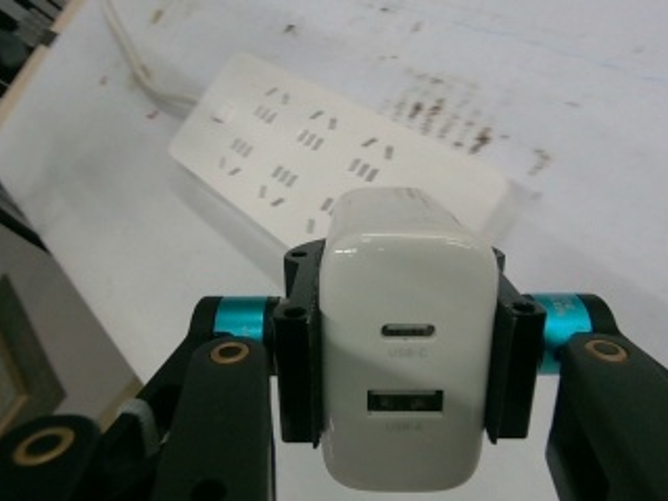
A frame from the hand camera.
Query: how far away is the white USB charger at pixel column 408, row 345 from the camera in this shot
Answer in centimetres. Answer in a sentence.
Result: The distance between the lens and the white USB charger at pixel column 408, row 345 is 7.9 centimetres.
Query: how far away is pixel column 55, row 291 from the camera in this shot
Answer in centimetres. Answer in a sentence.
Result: The distance between the lens and pixel column 55, row 291 is 134.3 centimetres.
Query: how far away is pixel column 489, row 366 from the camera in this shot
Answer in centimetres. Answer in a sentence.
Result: The distance between the lens and pixel column 489, row 366 is 8.3 centimetres.
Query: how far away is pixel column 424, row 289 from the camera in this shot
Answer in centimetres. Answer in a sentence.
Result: The distance between the lens and pixel column 424, row 289 is 7.6 centimetres.
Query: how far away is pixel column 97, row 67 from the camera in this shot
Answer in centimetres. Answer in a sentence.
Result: The distance between the lens and pixel column 97, row 67 is 44.2 centimetres.
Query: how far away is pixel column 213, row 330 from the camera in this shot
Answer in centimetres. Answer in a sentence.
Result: The distance between the lens and pixel column 213, row 330 is 8.3 centimetres.
